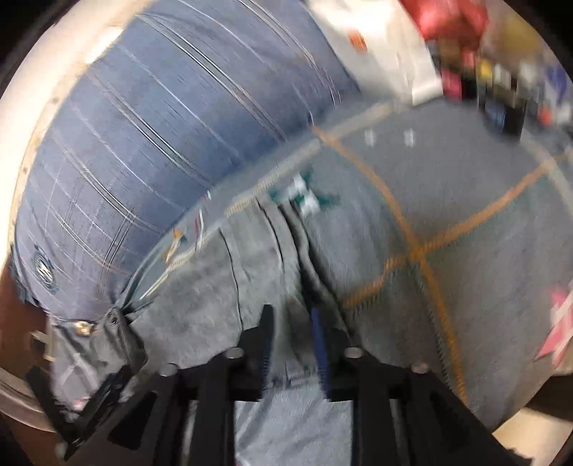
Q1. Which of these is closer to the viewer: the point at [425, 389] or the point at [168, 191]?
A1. the point at [425, 389]

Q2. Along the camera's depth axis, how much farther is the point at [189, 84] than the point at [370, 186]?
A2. roughly 6 centimeters

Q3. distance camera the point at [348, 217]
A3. roughly 20 centimeters

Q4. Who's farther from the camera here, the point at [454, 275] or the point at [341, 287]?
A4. the point at [341, 287]

